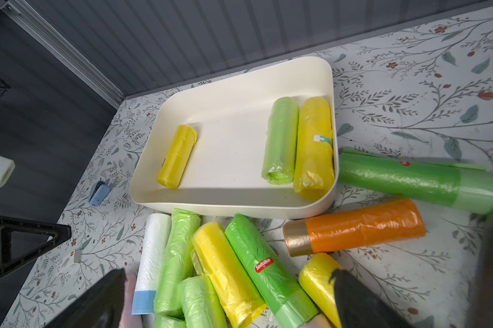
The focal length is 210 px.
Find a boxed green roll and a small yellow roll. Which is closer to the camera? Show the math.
Boxed green roll: at (293, 308), depth ≈ 23.4 cm
Small yellow roll: at (184, 137), depth ≈ 45.7 cm
Depths: 23.4 < 45.7
Answer: boxed green roll
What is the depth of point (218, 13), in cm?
48.5
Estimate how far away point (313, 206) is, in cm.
24.7
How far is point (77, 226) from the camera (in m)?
0.541
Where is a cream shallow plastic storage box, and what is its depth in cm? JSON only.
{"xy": [226, 107], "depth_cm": 48.5}
